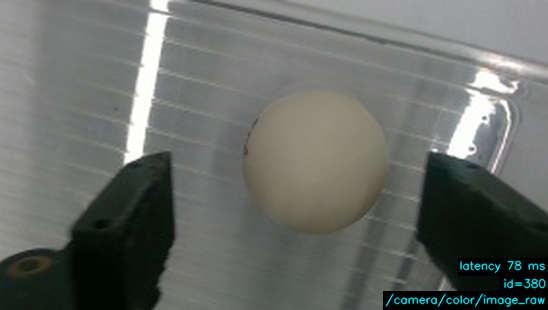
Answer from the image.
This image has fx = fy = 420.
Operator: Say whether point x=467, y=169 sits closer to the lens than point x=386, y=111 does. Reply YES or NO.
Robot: YES
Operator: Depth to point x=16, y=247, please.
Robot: 16.7 centimeters
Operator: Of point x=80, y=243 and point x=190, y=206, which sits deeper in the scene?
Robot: point x=190, y=206
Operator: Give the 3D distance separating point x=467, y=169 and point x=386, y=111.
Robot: 5.0 centimeters
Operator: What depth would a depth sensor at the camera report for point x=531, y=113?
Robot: 13.6 centimeters
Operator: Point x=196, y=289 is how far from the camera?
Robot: 16.4 centimeters
